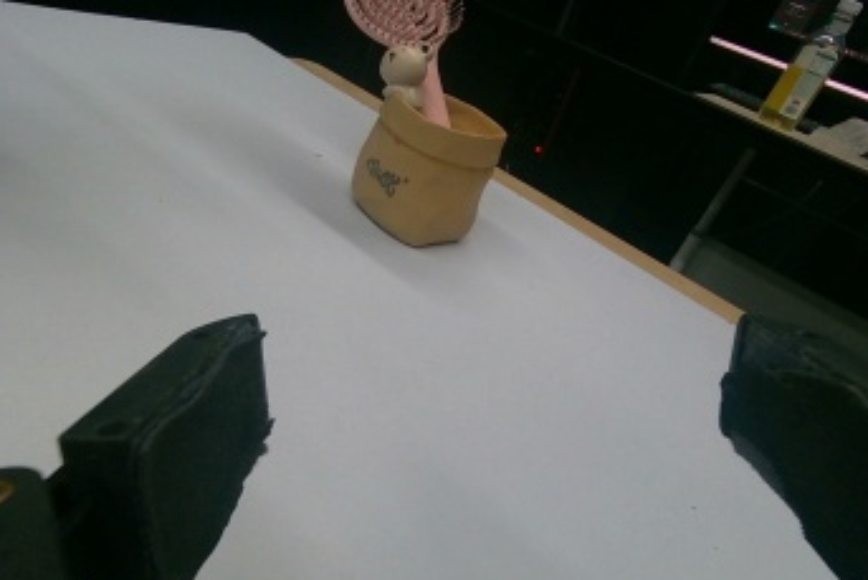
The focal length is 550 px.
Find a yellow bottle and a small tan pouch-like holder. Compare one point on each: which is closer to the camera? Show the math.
Yellow bottle: pixel (803, 82), depth ≈ 110.8 cm
Small tan pouch-like holder: pixel (426, 163), depth ≈ 31.1 cm
Depths: 31.1 < 110.8
Closer to the camera: small tan pouch-like holder
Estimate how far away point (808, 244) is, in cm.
150.4
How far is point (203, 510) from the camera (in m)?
0.072
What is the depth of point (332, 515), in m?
0.174
